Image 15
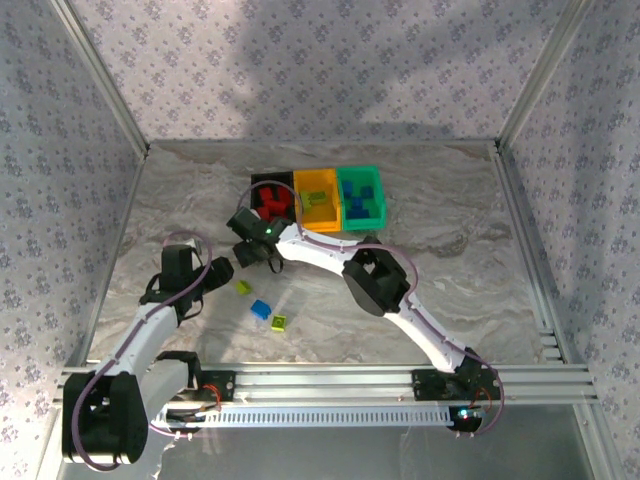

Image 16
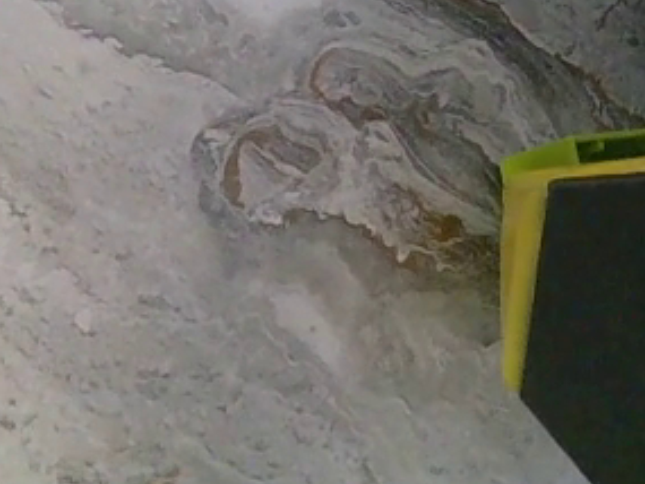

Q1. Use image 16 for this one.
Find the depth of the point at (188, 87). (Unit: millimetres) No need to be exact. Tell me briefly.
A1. 153 mm or so.

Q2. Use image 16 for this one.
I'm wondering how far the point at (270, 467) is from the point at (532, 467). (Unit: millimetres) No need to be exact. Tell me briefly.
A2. About 57 mm.

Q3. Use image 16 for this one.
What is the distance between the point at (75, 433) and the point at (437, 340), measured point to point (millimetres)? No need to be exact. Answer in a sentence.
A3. The distance is about 71 mm.

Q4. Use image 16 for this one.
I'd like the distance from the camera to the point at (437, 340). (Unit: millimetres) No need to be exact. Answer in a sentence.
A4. I'd estimate 171 mm.

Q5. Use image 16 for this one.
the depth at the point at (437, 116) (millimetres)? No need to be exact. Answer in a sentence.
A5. I'd say 179 mm.

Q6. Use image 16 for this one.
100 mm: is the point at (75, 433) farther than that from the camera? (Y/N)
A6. Y

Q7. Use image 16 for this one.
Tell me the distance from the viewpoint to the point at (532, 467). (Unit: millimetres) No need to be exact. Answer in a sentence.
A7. That's 178 mm.

